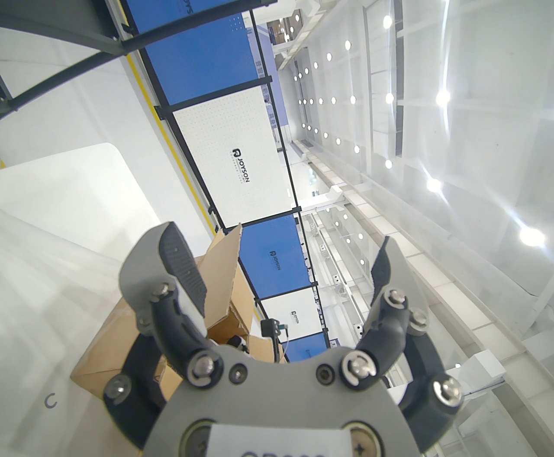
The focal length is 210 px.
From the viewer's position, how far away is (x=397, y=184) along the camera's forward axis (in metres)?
9.314

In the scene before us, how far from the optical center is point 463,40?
16.986 feet

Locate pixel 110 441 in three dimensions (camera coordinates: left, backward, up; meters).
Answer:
(0.275, -0.290, -0.340)

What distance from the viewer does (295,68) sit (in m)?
11.761

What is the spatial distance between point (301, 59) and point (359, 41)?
4190 millimetres

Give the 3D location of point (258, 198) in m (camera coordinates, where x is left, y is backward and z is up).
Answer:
(0.300, -2.624, 0.382)

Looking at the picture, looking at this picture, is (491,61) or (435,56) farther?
(435,56)

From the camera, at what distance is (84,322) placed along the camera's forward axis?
0.316m

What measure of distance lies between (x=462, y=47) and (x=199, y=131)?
8.053m

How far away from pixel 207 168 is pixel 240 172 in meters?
0.387

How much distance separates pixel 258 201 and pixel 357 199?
9.555m

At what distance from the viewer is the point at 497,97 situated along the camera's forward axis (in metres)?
5.007

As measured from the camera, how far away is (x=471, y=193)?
6.614 m

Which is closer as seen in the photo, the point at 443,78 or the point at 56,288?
the point at 56,288

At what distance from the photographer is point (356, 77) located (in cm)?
947.9

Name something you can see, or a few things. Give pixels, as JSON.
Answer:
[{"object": "box", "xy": [230, 282]}]

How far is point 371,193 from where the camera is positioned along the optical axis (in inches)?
417.86

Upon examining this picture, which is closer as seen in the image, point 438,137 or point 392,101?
point 438,137
